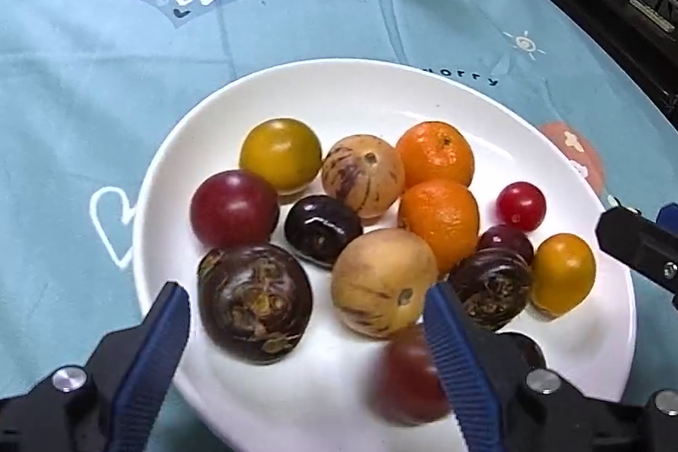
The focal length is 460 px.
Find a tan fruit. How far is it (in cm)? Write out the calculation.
Pixel: (381, 281)
Edges: (356, 333), (406, 230)
Span in pixels = √((406 − 356)² + (333 − 230)²) = 114 px
Physical span ≈ 4.6 cm
Distance from the camera = focal length × physical span / span in pixels = 460 × 4.6 / 114 = 18.6 cm
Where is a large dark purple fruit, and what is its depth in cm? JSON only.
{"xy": [255, 301], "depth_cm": 16.5}
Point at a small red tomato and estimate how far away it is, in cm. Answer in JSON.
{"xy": [521, 204], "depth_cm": 23.3}
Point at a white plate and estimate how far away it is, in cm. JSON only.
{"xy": [305, 438], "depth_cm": 15.4}
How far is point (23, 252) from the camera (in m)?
0.195
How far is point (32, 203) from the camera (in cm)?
21.5
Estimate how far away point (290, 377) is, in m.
0.177
